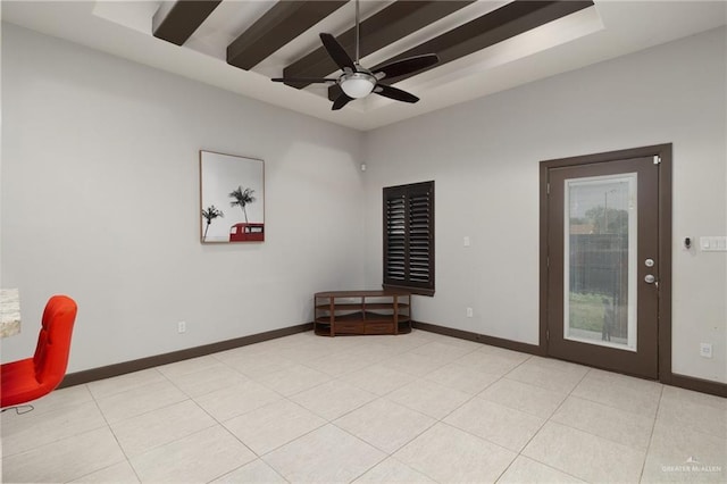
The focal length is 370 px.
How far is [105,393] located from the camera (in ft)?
10.3

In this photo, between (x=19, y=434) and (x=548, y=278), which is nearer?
(x=19, y=434)

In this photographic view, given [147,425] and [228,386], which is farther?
[228,386]

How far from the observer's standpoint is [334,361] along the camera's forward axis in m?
3.97

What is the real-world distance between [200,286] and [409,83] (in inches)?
135

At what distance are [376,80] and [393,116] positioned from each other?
7.94 feet

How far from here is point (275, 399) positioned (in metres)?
3.04

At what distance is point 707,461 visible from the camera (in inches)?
86.1

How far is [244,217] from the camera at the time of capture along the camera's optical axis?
14.8 ft

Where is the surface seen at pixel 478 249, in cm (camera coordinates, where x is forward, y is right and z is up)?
(466, 147, -9)

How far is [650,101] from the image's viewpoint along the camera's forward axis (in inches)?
134

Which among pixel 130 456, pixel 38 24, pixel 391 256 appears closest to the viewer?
pixel 130 456

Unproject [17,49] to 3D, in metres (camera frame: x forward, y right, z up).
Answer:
(3.06, -2.89, 1.61)

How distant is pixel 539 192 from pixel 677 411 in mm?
2313

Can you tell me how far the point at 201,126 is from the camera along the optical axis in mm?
4160

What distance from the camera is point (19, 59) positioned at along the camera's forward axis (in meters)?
3.06

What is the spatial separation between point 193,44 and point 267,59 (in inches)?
31.8

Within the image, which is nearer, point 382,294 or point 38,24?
point 38,24

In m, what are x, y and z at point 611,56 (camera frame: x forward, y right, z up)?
(3.55, 2.40, 1.80)

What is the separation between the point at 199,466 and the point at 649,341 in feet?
12.7

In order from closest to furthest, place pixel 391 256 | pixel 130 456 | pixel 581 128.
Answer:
pixel 130 456
pixel 581 128
pixel 391 256

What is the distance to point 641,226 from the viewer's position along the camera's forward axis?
11.3ft

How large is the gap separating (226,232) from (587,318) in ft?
13.5
